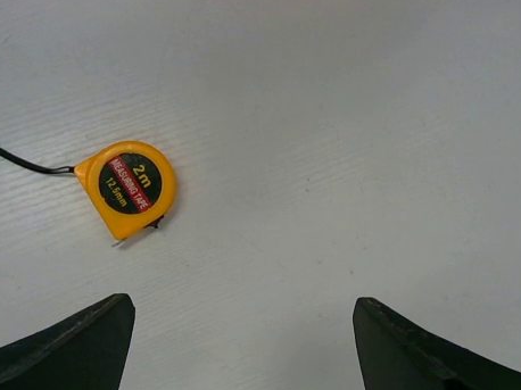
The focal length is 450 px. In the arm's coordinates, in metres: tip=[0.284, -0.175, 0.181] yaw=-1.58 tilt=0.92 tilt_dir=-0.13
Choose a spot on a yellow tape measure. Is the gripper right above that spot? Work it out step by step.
Yellow tape measure: at (131, 188)
Spot straight below the gripper: (214, 285)
Gap right in the picture ~ -0.056 m
Gap up in the picture ~ 0.063 m
Picture right, in the arm's axes = (cos(yaw), sin(yaw)) = (cos(-1.58), sin(-1.58)) = (-0.009, -1.000)
Picture up, in the arm's axes = (-sin(yaw), cos(yaw)) = (1.000, -0.009)
Move = gap right * picture right + gap up * picture up = -0.056 * (-0.009, -1.000) + 0.063 * (1.000, -0.009) = (0.064, 0.055) m
Goal = tip + move = (0.284, -0.175) + (0.064, 0.055) = (0.348, -0.120) m
Length of the move = sqrt(0.064**2 + 0.055**2) = 0.084 m
Lined up (within 0.02 m)? 0.084 >= 0.02, so no
